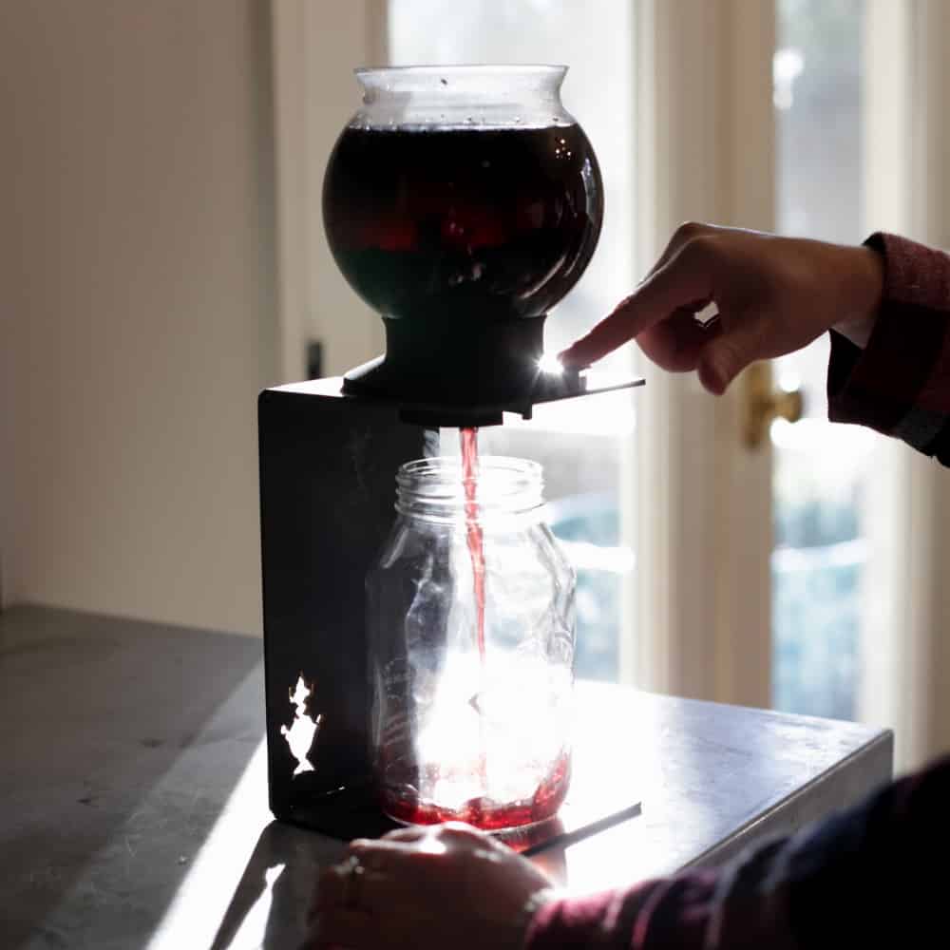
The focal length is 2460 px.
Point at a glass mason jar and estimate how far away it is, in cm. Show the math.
Pixel: (466, 654)
Opposite edges: (458, 460), (475, 825)
Size in the image = sqrt((475 - 458)**2 + (825 - 460)**2) = 365 px
True size ~ 17.2 cm
Distance = focal length * true size / size in the image = 2460 * 17.2 / 365 = 115.9 cm
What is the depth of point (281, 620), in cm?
117.5
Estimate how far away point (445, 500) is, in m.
1.133
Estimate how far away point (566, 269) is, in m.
1.096
